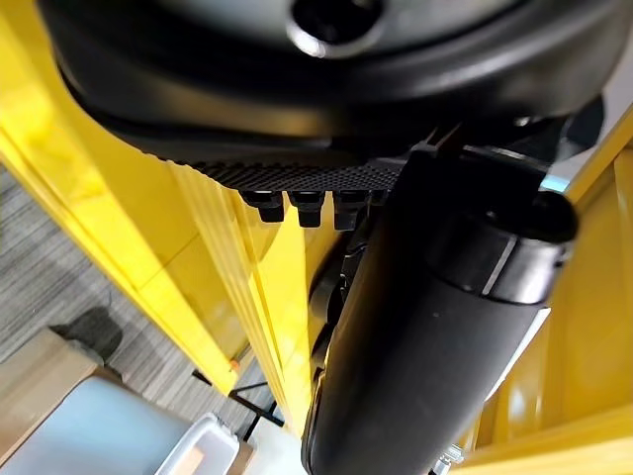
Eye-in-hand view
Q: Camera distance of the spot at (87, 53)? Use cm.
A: About 4.2 centimetres.
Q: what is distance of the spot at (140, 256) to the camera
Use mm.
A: About 643 millimetres from the camera.
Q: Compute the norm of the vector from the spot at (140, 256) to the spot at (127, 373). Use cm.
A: Around 47.1 centimetres.
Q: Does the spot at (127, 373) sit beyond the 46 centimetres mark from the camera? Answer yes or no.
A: yes
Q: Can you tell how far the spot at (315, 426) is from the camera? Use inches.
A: About 3.5 inches.
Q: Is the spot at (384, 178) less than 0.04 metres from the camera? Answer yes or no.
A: no
